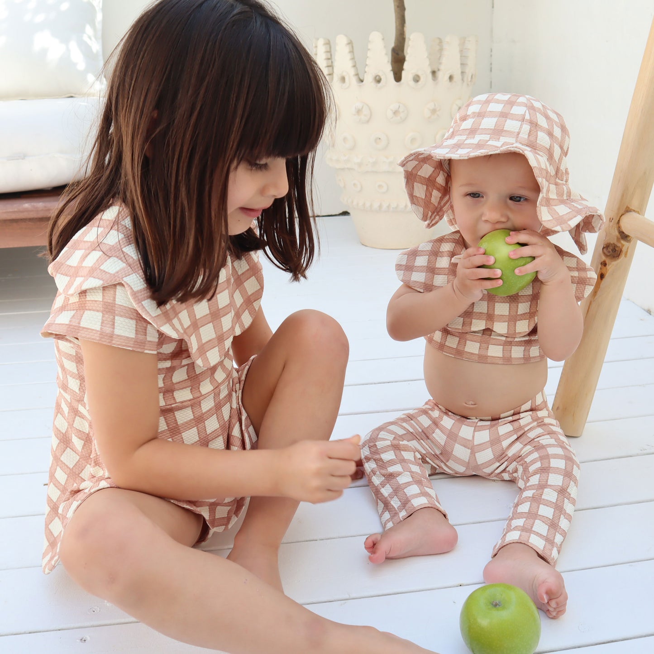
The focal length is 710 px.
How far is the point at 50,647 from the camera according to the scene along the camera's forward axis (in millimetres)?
727

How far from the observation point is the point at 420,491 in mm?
900

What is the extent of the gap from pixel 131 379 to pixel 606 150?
4.61 feet

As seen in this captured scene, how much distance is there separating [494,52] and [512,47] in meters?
0.15

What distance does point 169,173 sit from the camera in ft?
2.25

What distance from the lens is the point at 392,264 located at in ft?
6.57

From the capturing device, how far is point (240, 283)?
89cm

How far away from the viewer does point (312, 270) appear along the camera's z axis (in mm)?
1965

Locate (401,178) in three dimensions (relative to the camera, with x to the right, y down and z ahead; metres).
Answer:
(0.22, -0.43, 2.04)

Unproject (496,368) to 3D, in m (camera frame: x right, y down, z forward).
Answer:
(0.23, 0.06, 0.98)

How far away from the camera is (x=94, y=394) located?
2.28 ft

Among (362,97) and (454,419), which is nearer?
(454,419)

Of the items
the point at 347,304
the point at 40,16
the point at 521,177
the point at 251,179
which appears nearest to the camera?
the point at 251,179

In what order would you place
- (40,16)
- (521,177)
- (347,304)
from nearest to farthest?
1. (521,177)
2. (347,304)
3. (40,16)

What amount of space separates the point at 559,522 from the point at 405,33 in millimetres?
1613

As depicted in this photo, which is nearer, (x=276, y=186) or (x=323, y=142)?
(x=276, y=186)

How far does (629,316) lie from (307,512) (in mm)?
957

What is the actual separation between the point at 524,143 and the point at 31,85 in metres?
1.64

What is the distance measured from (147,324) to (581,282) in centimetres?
60

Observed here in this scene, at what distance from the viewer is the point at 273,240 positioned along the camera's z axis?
0.90m

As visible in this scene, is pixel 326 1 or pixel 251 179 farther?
pixel 326 1

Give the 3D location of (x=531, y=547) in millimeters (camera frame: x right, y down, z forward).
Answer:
(233, 252, 806)

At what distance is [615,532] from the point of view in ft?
2.86
